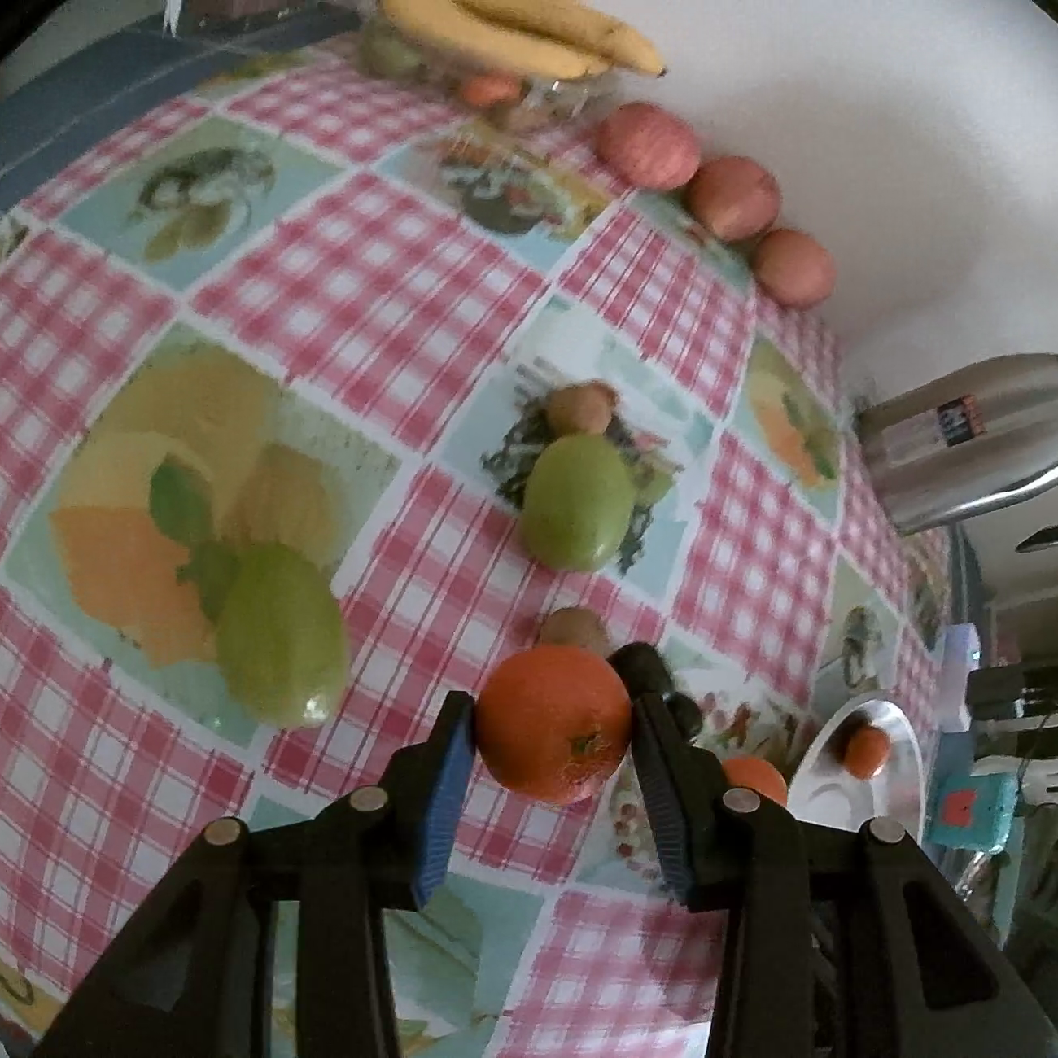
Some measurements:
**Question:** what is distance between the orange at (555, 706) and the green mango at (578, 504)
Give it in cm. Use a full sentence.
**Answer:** From the orange at (555, 706) to the green mango at (578, 504) it is 8.0 cm.

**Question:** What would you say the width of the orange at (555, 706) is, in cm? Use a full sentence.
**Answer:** Side to side, the width of the orange at (555, 706) is about 3.6 cm.

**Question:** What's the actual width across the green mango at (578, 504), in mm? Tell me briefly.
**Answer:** The green mango at (578, 504) measures 39 mm across.

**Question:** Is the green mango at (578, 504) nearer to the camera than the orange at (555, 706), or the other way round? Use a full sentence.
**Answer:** In this photo, of the orange at (555, 706) and the green mango at (578, 504), the one closer to the camera is the orange.

